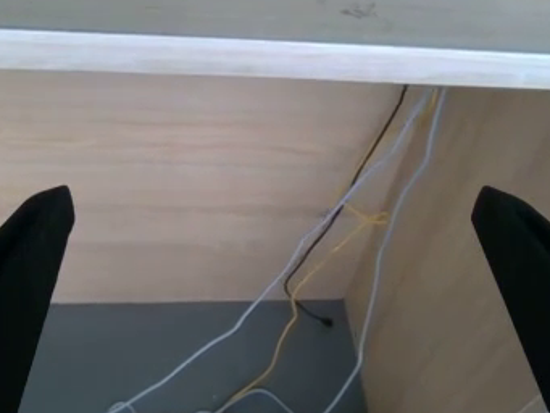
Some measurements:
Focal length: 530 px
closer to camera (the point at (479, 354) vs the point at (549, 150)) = point at (549, 150)
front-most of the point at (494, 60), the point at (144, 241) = point at (494, 60)
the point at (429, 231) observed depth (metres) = 0.854
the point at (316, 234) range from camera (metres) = 1.054
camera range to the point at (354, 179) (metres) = 0.964
